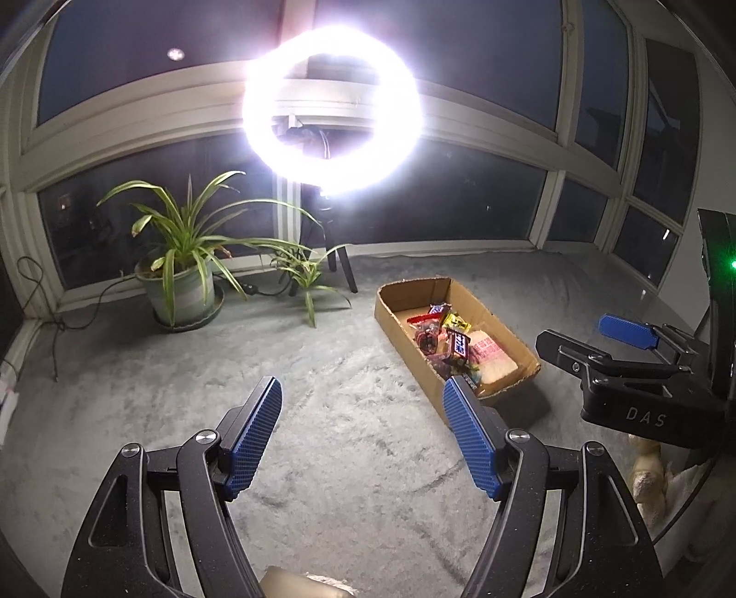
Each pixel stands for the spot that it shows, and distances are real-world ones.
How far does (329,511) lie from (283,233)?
0.506 meters

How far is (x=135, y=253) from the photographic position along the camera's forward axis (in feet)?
1.581

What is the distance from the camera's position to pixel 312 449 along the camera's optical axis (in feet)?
0.956

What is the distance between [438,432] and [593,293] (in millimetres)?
767

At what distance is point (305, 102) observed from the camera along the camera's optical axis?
39.9 centimetres

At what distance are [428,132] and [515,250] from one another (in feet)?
1.764

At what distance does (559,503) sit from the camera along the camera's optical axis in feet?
0.715

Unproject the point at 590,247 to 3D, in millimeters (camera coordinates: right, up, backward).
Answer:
(1176, 303, -1098)

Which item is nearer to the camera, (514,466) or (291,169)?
(514,466)

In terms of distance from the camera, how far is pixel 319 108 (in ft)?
1.368

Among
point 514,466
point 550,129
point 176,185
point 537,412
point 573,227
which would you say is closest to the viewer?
point 514,466

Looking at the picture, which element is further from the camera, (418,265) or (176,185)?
(418,265)

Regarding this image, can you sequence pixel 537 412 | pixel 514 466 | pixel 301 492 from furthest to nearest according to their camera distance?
1. pixel 537 412
2. pixel 301 492
3. pixel 514 466

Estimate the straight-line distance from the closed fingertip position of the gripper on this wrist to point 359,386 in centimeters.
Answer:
25.5

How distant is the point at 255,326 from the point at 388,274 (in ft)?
1.026

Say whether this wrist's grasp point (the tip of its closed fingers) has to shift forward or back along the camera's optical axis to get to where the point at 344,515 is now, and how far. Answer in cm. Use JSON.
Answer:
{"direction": "forward", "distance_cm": 10.0}

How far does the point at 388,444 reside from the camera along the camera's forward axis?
0.306 meters

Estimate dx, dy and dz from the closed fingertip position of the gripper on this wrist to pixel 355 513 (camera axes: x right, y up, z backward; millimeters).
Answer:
(-7, -176, -103)

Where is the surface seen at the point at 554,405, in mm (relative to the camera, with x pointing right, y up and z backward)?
(304, -158, -354)

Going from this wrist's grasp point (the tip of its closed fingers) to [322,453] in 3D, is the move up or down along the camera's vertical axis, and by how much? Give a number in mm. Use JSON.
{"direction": "down", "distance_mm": 131}

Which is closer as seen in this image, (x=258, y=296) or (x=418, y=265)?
(x=258, y=296)

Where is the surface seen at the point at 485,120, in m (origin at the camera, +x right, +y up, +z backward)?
(0.293, 0.443, -0.524)

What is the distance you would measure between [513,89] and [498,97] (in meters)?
0.071

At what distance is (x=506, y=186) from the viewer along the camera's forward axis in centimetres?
73.4

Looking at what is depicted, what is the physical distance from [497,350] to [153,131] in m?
0.693

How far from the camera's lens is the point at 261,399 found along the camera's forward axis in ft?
0.307

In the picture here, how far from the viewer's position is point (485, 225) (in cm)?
80.0
